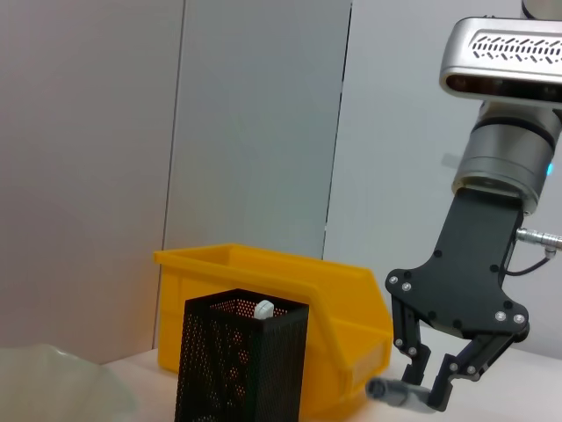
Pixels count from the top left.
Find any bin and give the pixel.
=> (290, 289)
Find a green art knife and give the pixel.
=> I can't tell, because I don't see any green art knife.
